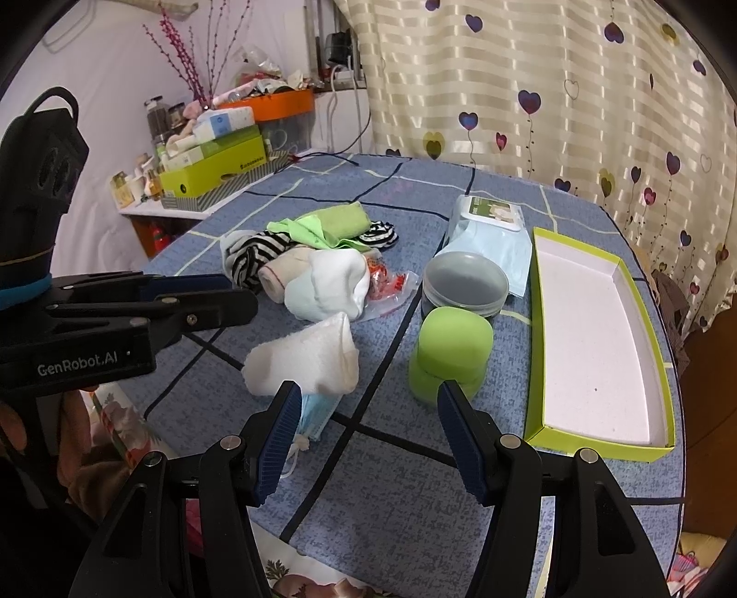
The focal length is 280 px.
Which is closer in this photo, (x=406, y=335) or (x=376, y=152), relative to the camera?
(x=406, y=335)

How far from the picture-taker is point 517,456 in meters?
0.065

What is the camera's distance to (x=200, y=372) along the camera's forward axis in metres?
0.225

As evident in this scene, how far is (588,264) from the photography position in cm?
30.5

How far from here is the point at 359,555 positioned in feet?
0.405

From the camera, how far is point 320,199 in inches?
18.19

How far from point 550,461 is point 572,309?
26.2 cm

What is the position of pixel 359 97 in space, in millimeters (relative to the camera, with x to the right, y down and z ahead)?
(-24, -634, 659)

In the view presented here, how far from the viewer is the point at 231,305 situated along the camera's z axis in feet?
0.414

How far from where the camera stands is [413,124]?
0.599m

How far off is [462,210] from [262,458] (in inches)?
11.10

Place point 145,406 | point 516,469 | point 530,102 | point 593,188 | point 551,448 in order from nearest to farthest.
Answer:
point 516,469 < point 551,448 < point 145,406 < point 530,102 < point 593,188

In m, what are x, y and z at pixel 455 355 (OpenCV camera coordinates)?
(0.052, 0.026, 0.162)

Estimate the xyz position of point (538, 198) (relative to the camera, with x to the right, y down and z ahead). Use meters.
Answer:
(0.353, -0.236, 0.474)

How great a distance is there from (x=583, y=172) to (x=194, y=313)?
81.6cm

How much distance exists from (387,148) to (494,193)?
1.055ft

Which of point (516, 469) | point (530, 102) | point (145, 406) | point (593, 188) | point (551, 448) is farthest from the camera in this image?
point (593, 188)

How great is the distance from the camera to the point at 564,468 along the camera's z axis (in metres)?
0.061

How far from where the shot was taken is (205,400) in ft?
0.669

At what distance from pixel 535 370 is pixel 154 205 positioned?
972 millimetres

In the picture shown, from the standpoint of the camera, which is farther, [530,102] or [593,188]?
[593,188]

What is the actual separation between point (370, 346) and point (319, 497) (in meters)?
0.131

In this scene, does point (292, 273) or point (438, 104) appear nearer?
point (292, 273)
